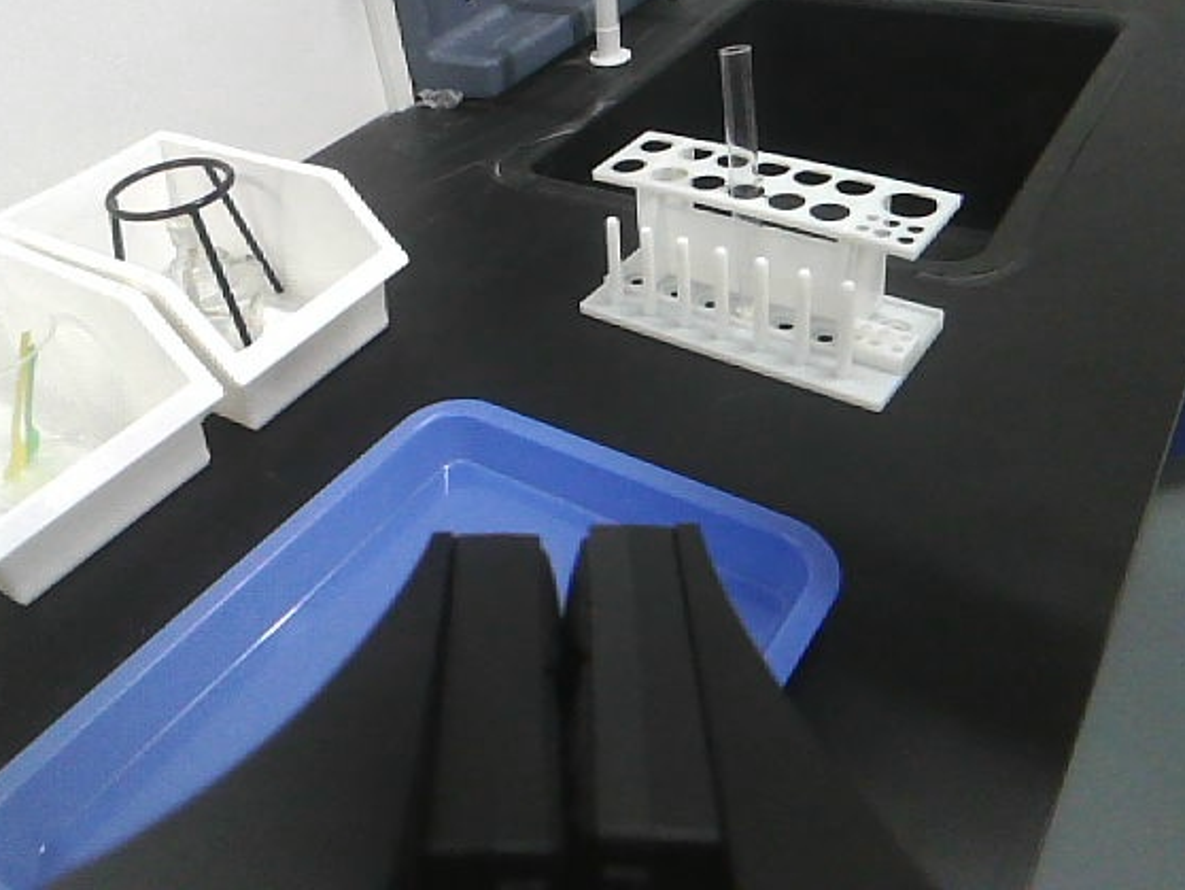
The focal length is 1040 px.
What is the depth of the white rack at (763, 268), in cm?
66.8
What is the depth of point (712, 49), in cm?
115.5
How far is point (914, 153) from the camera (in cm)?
116.7
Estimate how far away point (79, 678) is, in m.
0.517
